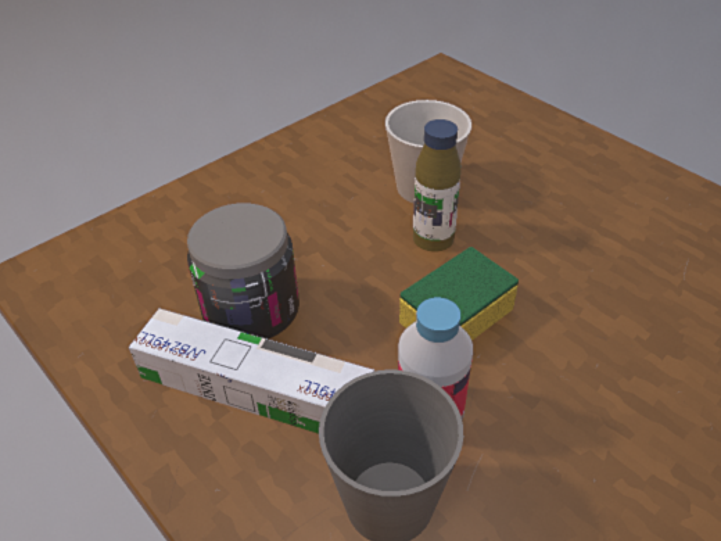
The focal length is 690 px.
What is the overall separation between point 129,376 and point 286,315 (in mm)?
139

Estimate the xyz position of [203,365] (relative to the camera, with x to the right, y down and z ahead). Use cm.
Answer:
(-12.1, 7.3, 54.3)

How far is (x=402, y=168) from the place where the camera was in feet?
2.333

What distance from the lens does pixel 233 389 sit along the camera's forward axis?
54.4 centimetres

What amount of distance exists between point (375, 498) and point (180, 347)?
0.221 metres

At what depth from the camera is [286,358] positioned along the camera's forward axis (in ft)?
1.791

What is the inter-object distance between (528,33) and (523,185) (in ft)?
6.355

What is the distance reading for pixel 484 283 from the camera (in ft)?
1.974

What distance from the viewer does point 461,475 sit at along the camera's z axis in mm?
518

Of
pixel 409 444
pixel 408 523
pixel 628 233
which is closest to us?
pixel 408 523

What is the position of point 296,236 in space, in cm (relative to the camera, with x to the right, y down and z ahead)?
(-6.6, -3.5, 70.9)

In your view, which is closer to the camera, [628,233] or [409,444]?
[409,444]

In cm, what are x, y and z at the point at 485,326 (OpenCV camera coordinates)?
(11.1, 4.9, 60.9)

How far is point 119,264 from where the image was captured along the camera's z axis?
68.6cm

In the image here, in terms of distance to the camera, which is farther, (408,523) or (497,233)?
(497,233)

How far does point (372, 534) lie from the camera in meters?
0.471

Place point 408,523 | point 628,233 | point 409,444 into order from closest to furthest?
point 408,523
point 409,444
point 628,233

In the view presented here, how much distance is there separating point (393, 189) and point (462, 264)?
17.4cm

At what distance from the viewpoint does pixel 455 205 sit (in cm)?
65.9

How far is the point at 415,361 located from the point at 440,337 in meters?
0.028

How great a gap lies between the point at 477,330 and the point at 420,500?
211 millimetres

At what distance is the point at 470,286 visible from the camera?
1.967ft
